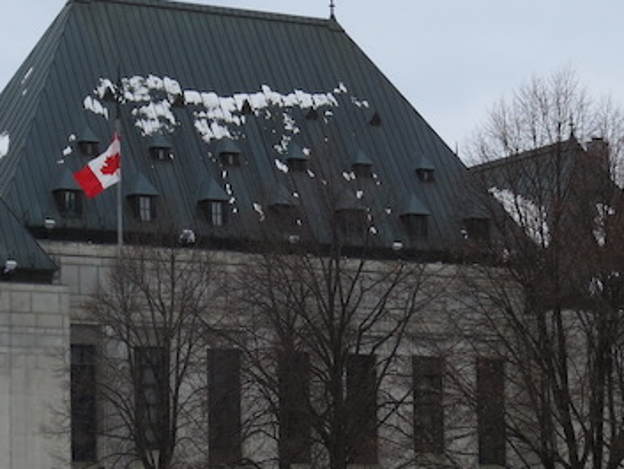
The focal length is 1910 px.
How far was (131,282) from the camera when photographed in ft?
193

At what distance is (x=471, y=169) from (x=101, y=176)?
21.6 meters

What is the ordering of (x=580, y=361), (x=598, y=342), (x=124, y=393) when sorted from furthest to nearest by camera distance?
(x=124, y=393) > (x=580, y=361) > (x=598, y=342)

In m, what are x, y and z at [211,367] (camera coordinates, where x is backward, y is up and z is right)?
(-59.88, -4.17, -3.17)

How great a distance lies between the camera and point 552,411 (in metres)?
44.8

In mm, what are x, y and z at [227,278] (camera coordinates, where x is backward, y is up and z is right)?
(-56415, -1307, -2513)

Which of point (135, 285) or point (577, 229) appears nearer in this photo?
point (577, 229)

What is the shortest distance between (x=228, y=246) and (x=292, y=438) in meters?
29.8

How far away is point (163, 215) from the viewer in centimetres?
7485

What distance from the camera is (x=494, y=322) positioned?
152 ft

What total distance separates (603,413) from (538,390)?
175cm

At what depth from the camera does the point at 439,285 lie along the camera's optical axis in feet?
177

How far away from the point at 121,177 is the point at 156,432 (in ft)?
82.5

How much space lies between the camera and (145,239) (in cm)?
6790

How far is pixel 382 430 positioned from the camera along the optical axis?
7224 centimetres

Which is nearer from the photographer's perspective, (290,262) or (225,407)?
(290,262)

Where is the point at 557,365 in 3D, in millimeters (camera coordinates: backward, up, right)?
(-44469, -3037, 5685)

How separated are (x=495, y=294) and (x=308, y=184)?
1127 centimetres

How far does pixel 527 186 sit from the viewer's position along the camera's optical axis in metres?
47.2

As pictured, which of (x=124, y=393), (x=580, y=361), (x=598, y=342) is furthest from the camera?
(x=124, y=393)

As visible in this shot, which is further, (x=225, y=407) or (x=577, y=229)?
(x=225, y=407)

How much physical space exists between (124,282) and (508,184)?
615 inches

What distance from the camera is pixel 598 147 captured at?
46.7m
